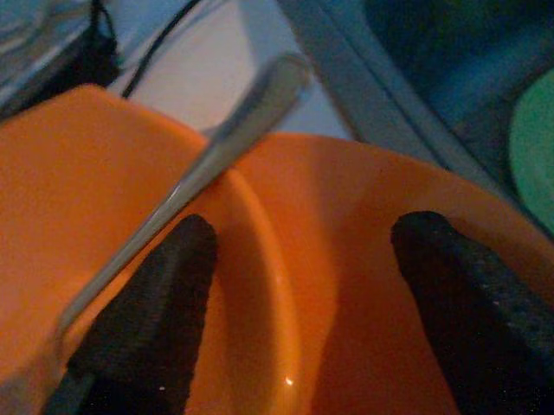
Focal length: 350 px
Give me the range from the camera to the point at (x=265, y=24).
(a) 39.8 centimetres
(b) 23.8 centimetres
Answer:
b
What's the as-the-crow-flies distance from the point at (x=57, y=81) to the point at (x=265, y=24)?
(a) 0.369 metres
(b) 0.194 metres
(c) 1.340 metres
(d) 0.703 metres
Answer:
b
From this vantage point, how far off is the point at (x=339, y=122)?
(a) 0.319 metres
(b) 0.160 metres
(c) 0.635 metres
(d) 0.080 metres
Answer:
b
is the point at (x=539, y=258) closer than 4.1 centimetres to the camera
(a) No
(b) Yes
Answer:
a
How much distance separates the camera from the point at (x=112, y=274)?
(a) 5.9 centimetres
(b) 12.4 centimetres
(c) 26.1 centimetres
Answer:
b
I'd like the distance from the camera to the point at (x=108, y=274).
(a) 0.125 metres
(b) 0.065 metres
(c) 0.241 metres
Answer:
a
